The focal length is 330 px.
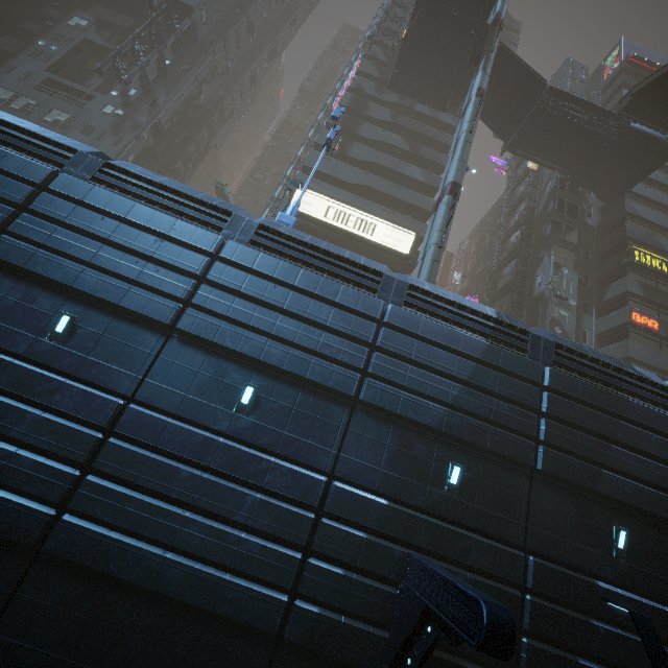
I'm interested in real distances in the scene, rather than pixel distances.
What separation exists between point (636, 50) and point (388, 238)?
46374 mm

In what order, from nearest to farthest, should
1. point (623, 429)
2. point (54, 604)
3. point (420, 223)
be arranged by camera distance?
point (54, 604) < point (623, 429) < point (420, 223)

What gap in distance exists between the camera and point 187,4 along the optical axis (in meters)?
33.1

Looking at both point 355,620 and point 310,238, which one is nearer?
point 355,620

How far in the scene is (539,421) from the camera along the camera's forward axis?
1112 centimetres

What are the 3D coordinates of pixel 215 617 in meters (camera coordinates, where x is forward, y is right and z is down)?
(7.93, -2.81, 6.73)

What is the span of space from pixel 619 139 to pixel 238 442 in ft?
122

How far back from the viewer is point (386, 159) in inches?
1201

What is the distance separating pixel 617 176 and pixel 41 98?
2043 inches

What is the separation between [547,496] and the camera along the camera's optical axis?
1032 centimetres

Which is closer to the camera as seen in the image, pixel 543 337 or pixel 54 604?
pixel 54 604

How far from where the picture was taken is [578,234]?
30.6 metres

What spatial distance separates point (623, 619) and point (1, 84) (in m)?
52.0

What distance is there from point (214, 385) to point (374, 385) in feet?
15.8

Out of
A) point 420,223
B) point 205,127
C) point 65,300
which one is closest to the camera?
point 65,300

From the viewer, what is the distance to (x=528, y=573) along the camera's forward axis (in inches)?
366

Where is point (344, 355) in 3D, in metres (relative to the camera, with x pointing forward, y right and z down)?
(10.62, 0.35, 0.68)

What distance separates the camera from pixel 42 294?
991 cm

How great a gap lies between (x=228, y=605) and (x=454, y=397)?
825 cm

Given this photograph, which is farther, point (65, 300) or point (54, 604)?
point (65, 300)

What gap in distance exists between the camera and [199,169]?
72312 mm

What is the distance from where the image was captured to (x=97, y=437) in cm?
866

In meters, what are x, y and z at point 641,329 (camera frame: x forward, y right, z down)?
(25.88, 23.81, -0.36)
